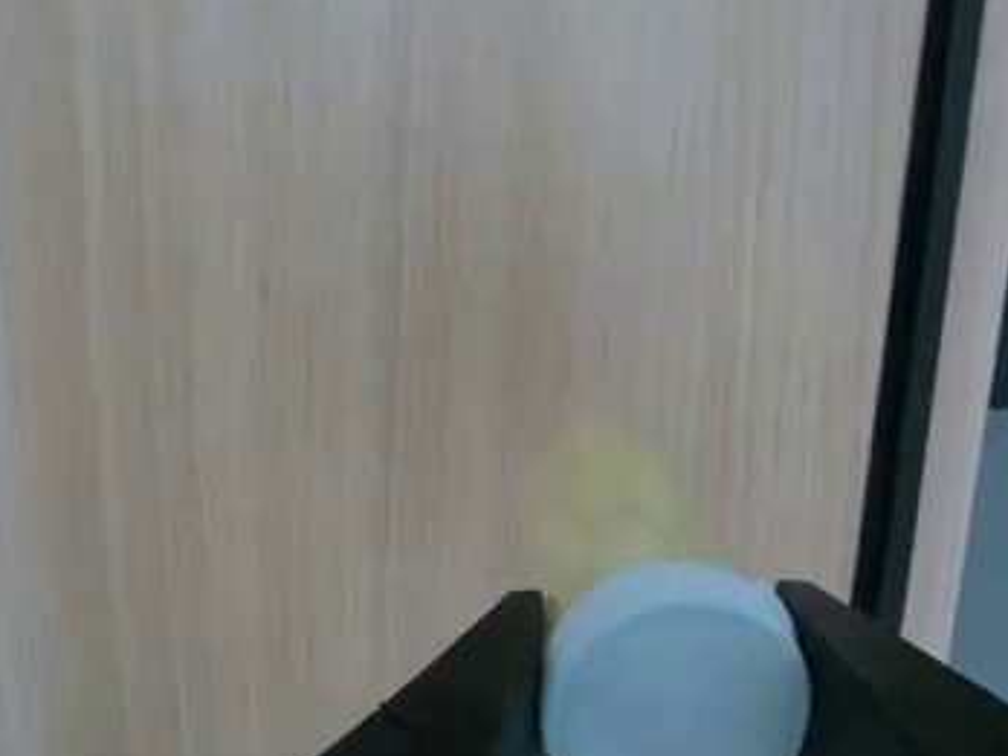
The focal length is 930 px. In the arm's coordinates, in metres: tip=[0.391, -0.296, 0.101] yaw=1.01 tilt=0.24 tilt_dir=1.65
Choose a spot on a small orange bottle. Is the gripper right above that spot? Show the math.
Small orange bottle: at (670, 702)
Spot straight below the gripper: (646, 626)
Error right in the picture: about -0.005 m, after correcting for the viewing angle (in raw pixels, the point is right of the landing spot)
Error up in the picture: about 0.003 m
Picture right, in the arm's axes = (cos(yaw), sin(yaw)) = (cos(1.01), sin(1.01)) = (0.532, 0.847)
Picture up, in the arm's axes = (-sin(yaw), cos(yaw)) = (-0.847, 0.532)
Move = error right * picture right + error up * picture up = -0.005 * (0.532, 0.847) + 0.003 * (-0.847, 0.532) = (-0.005, -0.003) m
Target = tip + move = (0.391, -0.296) + (-0.005, -0.003) = (0.386, -0.299) m
Length of the move = sqrt((-0.005)^2 + (-0.003)^2) = 0.006 m
Lined up (within 0.02 m)? 0.006 < 0.02, so yes
